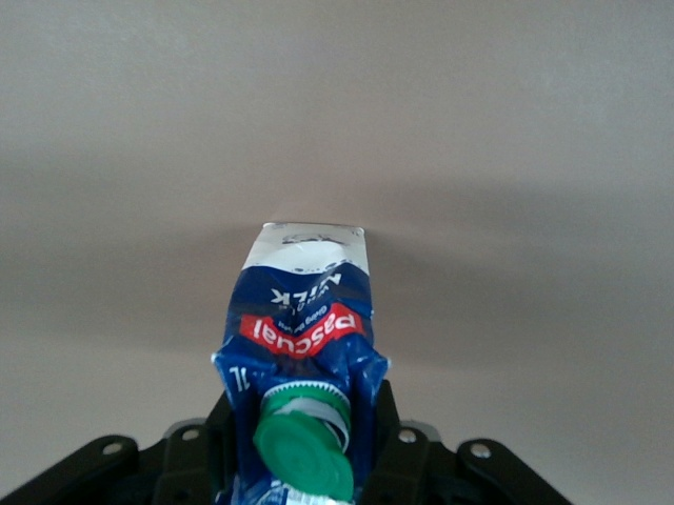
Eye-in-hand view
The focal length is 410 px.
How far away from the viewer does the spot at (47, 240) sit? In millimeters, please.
Roughly 308 mm.
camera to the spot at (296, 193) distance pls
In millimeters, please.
Roughly 297 mm.
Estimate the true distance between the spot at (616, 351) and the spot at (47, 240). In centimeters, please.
Roughly 47.0 cm.
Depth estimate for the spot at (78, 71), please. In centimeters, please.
Roughly 26.9 cm.
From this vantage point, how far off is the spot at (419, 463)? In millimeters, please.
Roughly 103 mm.
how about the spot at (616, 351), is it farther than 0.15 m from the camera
Yes.
